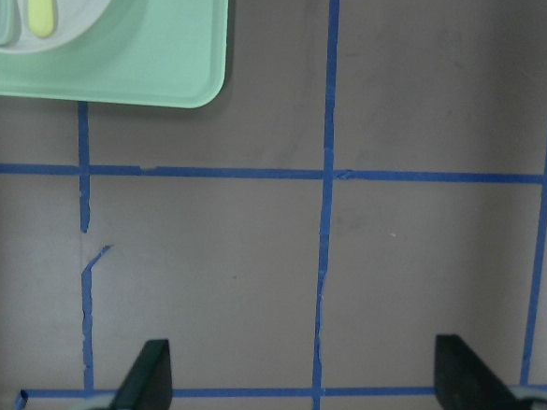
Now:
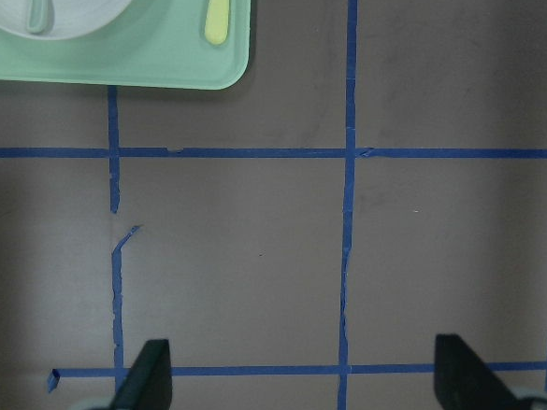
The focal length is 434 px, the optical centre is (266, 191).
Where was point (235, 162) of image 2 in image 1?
[210, 182]
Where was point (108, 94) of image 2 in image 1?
[79, 110]
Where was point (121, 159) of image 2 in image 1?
[91, 176]
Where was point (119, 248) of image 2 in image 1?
[89, 269]
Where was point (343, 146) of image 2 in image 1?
[321, 167]
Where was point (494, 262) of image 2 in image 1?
[470, 286]
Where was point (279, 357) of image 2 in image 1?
[252, 378]
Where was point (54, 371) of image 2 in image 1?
[22, 392]
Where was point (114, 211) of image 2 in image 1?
[84, 230]
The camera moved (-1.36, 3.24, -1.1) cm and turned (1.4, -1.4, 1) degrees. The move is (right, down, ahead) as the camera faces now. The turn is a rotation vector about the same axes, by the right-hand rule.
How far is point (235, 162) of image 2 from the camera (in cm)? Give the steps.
In image 1: (210, 182)
Lens distortion: small
With the camera's turn undone = (210, 182) rotated by (-1.4, 1.4, -1) degrees = (221, 193)
Parallax in y = 193 - 162 = 31 px
Pixels from centre = 193 - 191 = 2 px
Depth = (focal length * move down - pixels from centre * move ahead) / parallax = (434 * 3.24 - 2 * (-1.1)) / 31 = (1406.16 - (-2.2)) / 31 = 1408.36 / 31 = 45.4 cm
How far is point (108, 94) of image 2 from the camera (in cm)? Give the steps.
In image 1: (79, 110)
Lens distortion: small
With the camera's turn undone = (79, 110) rotated by (-1.4, 1.4, -1) degrees = (91, 125)
Parallax in y = 125 - 94 = 31 px
Pixels from centre = 125 - 191 = -66 px
Depth = (focal length * move down - pixels from centre * move ahead) / parallax = (434 * 3.24 - (-66) * (-1.1)) / 31 = (1406.16 - 72.6) / 31 = 1333.56 / 31 = 43.0 cm
